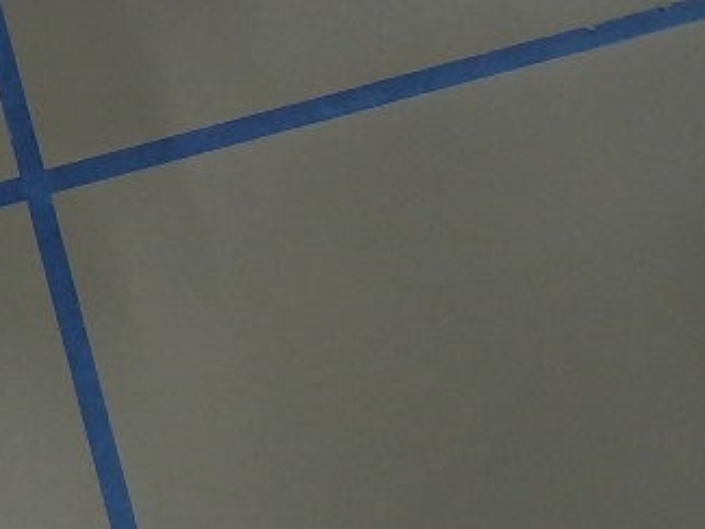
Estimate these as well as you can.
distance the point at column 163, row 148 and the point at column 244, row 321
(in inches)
3.0 inches

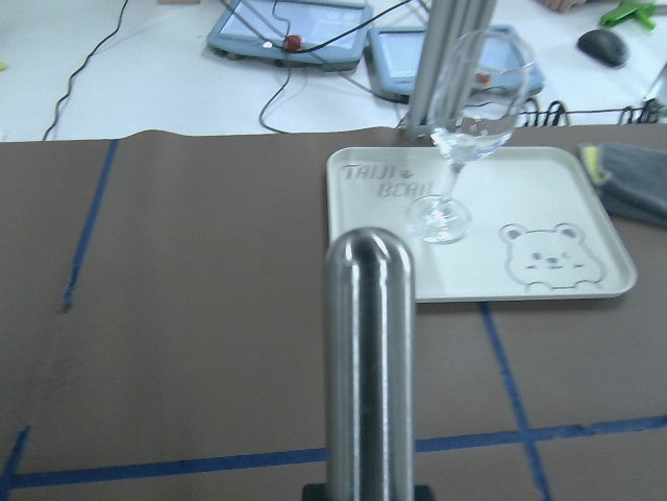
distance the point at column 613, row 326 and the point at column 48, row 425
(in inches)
19.9 inches

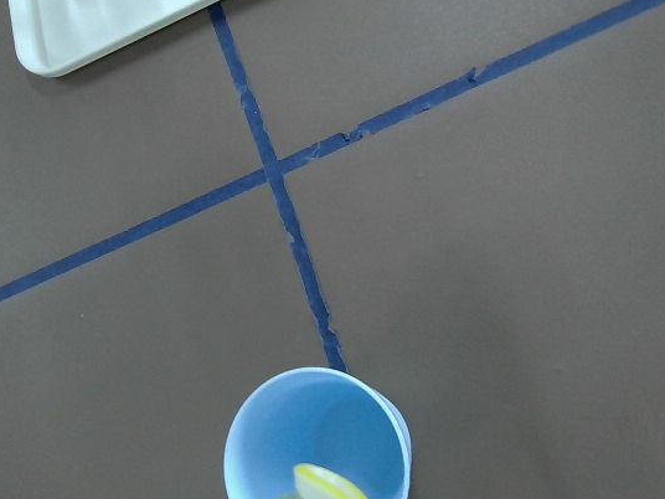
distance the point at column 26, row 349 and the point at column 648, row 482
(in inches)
14.5 inches

